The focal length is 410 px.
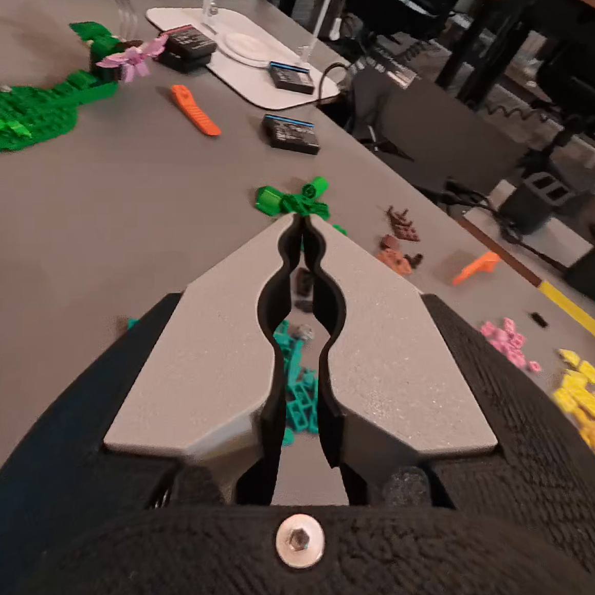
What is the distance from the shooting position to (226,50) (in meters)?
0.48

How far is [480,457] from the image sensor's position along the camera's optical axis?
0.217ft

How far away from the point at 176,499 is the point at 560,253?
1.754ft

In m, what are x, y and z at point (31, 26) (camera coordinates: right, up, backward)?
(-0.261, 0.268, -0.384)

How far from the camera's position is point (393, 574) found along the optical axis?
51mm

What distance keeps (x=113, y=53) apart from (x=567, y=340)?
0.47 metres

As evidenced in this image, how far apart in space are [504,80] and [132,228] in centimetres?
392.3

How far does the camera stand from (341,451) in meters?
0.08

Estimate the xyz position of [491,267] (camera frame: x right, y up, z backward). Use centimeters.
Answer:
(18.8, 3.2, -39.4)

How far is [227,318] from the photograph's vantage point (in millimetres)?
90

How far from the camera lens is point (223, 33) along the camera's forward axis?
50.4 cm

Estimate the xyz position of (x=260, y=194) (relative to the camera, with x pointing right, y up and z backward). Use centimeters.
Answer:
(-3.1, 9.0, -34.5)

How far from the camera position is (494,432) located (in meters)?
0.07

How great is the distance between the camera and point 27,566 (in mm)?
56

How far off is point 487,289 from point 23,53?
0.48 metres

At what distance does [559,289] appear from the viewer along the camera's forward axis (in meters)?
0.43
